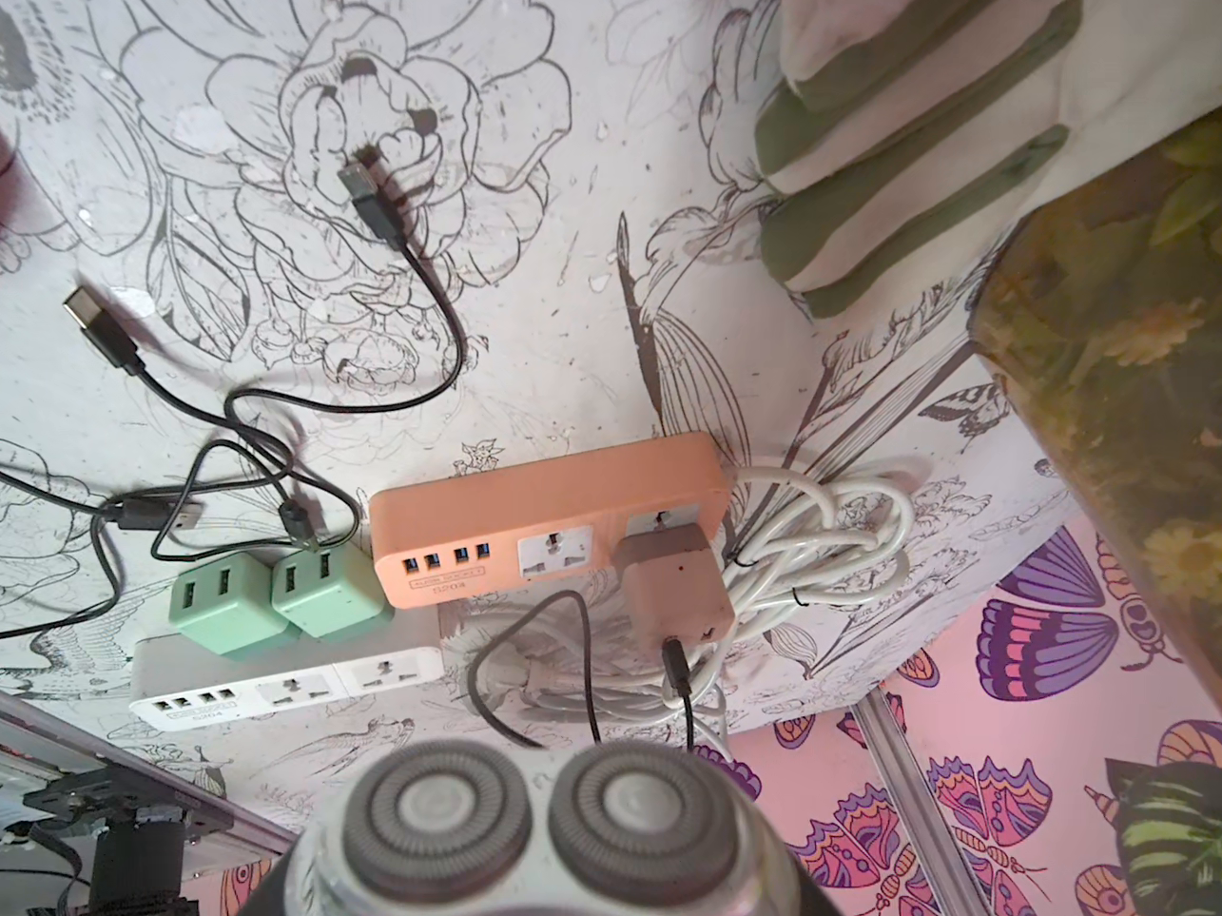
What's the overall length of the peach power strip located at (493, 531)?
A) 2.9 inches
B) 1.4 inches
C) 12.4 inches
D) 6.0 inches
D
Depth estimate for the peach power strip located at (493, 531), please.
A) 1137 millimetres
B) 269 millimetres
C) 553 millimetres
B
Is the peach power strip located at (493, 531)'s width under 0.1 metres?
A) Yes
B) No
A
